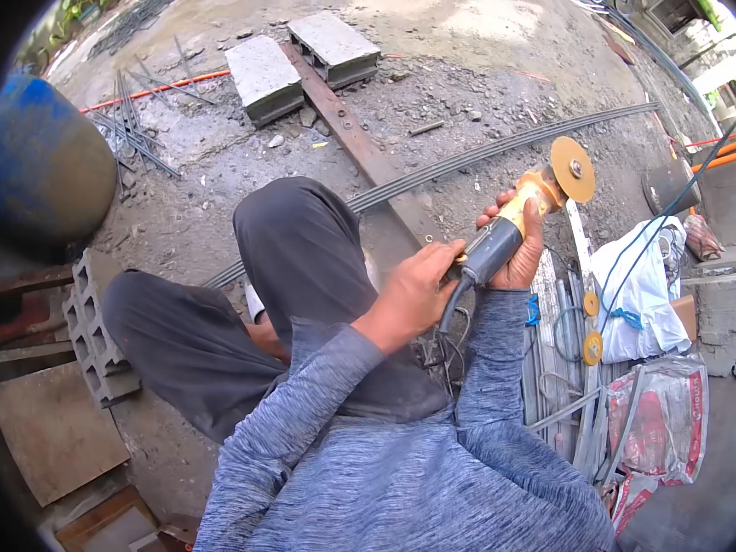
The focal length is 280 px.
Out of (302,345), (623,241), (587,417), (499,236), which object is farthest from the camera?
(623,241)

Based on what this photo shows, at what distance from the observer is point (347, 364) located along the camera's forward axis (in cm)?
29.1

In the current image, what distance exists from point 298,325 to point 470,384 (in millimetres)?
258

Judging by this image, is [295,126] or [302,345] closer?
[302,345]

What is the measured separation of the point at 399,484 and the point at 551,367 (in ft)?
2.356

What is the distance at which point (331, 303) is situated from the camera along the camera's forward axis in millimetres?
322

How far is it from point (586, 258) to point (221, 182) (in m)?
1.199

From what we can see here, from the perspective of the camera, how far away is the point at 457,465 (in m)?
0.232

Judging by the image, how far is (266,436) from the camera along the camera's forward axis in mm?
260

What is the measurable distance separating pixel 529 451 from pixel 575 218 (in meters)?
0.792

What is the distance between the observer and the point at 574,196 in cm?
30.6

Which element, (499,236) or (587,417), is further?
(587,417)

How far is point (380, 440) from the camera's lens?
1.023 ft

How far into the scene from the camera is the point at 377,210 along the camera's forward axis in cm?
80.5

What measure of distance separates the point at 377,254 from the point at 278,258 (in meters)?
0.496

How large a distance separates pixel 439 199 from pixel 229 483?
0.847 m

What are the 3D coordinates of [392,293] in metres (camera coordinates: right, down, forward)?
(0.027, 0.019, 0.308)

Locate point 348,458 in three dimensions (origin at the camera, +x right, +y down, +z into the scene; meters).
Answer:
(-0.025, 0.204, 0.268)

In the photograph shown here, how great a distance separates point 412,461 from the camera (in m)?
0.252

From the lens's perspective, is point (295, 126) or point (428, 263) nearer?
point (428, 263)

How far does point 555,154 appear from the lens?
0.302 meters

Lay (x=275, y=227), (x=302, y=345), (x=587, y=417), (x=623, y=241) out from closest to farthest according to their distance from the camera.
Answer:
(x=275, y=227) < (x=302, y=345) < (x=587, y=417) < (x=623, y=241)

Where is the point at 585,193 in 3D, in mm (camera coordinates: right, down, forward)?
(315, -122, 308)
